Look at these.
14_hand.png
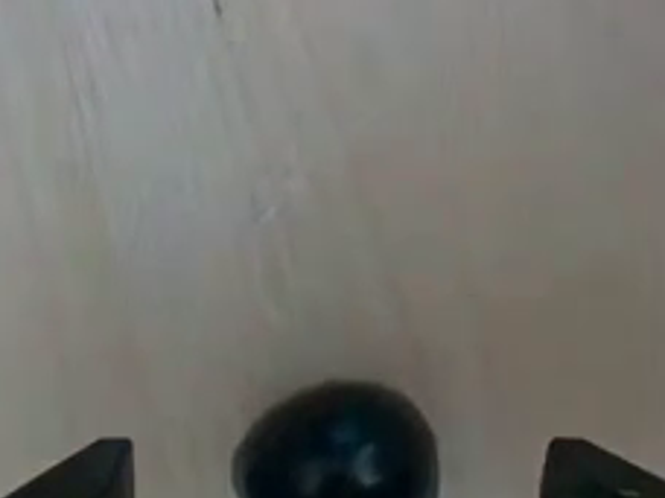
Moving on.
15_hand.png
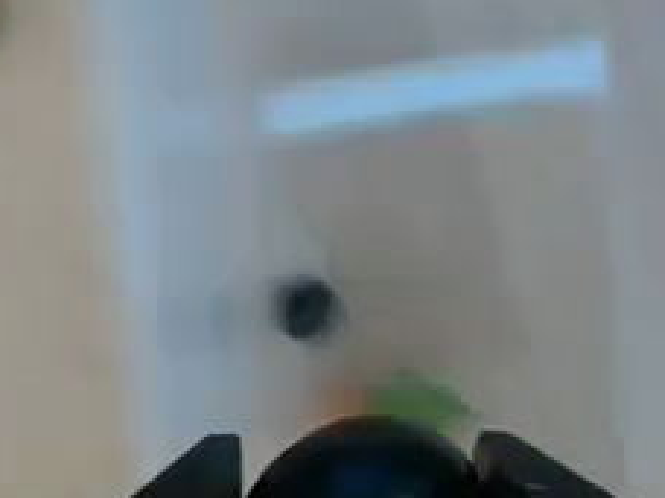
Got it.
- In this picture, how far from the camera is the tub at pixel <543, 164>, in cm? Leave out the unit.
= 23.1
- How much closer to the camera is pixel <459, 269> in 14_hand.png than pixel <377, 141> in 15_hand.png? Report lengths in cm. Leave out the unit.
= 10.9
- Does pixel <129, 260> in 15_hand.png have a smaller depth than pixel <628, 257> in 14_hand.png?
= nope
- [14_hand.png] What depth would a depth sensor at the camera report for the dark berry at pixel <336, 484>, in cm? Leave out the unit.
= 10.9
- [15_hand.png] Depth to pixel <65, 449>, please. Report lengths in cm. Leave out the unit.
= 22.8
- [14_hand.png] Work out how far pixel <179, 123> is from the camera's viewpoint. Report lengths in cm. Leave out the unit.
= 12.3
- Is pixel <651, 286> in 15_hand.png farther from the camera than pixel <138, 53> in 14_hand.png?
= yep
